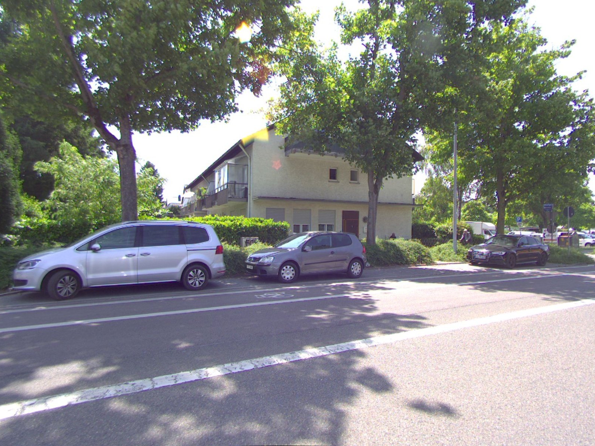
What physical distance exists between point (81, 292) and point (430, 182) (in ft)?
94.1

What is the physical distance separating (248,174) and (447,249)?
39.3 feet

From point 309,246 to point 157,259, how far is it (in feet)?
14.6

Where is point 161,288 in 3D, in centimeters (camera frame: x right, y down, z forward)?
(-338, 157, 896)

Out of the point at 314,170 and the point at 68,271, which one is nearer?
the point at 68,271

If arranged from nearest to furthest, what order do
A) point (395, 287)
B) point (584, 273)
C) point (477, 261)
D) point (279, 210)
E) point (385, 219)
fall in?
point (395, 287)
point (584, 273)
point (477, 261)
point (279, 210)
point (385, 219)

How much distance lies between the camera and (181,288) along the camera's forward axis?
29.9ft

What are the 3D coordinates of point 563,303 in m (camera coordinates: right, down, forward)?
(5.23, 1.53, 7.37)

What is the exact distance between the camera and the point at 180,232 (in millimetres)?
9162

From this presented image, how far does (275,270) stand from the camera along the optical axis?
10.6 m

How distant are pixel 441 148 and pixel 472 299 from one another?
15.8 metres

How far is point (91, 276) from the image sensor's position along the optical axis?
8.03 metres

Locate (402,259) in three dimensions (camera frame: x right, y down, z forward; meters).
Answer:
(4.61, 1.54, 16.32)

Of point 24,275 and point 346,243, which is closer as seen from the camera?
point 24,275

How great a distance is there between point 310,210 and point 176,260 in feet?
50.4

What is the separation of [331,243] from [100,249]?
261 inches

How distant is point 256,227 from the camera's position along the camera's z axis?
17347 millimetres

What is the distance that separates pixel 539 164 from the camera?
66.8 feet

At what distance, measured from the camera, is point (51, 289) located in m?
7.53

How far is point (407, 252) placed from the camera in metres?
16.7

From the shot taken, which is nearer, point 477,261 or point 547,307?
point 547,307

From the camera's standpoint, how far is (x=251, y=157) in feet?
72.7

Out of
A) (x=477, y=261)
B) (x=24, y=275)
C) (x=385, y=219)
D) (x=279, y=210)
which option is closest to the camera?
(x=24, y=275)
